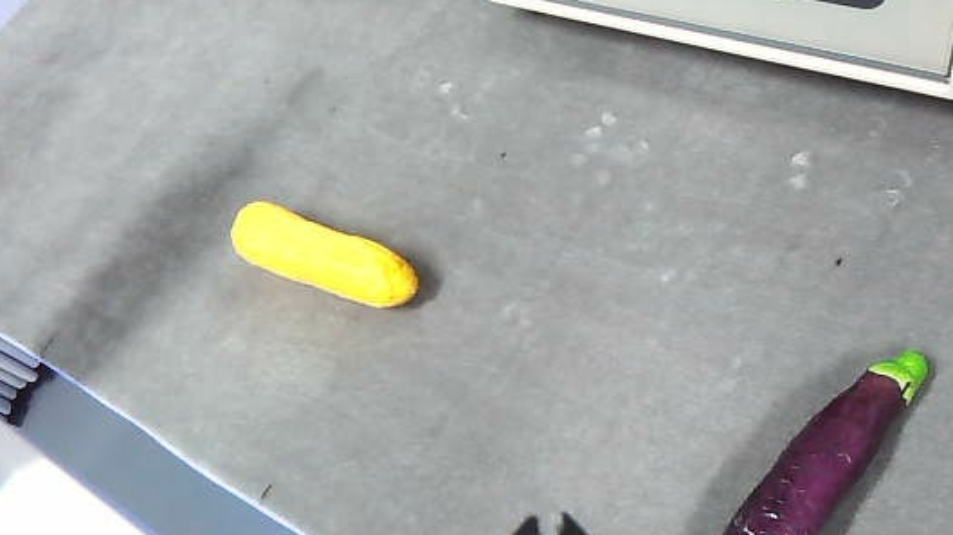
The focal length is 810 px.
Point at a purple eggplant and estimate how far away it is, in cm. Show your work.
Pixel: (800, 507)
Edges: (767, 472), (833, 513)
Size in the image = √((833 - 767)² + (513 - 472)²) = 78 px
Real size ≈ 3.1 cm
Depth = focal length · real size / size in the image = 810 · 3.1 / 78 = 32.2 cm
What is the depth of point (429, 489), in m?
0.426
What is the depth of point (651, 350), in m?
0.423
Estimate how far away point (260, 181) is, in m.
0.561
